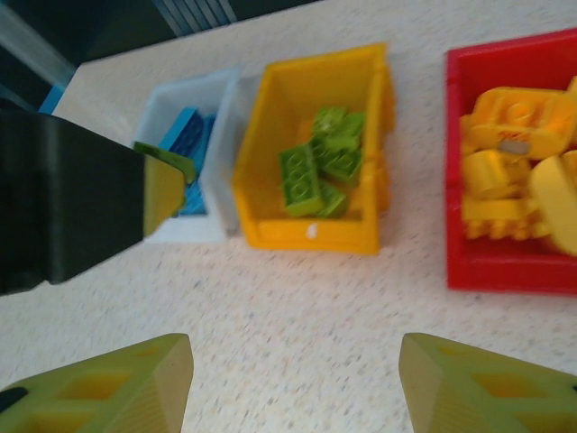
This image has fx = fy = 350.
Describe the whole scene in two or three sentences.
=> Three open bins, one pale white-blue, one yellow-orange and one red, sit on a light speckled surface and hold blue, green and yellow toy pieces respectively. A blurry dark object is close to the camera on the left, with a green and yellow part at its edge. Two greenish-yellow gripper fingers show at the bottom of the view.
Measure the white-grey container near x=185, y=230 to the red container near x=505, y=270, straight line.
=> Around 10.8 inches
If I'm looking through this camera, how far away is the white-grey container near x=185, y=230?
=> Around 13.8 inches
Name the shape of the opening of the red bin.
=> Roughly rectangular
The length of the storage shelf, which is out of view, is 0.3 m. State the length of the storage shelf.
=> 0.3 m
farther from camera: the red container near x=505, y=270 or pixel x=256, y=156?
=> Pixel x=256, y=156
Report the depth value at pixel x=544, y=102.
=> Around 9.3 inches
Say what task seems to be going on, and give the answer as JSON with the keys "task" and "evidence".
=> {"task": "sorting toy bricks into bins by colour", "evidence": "each bin holds pieces of mostly one colour"}
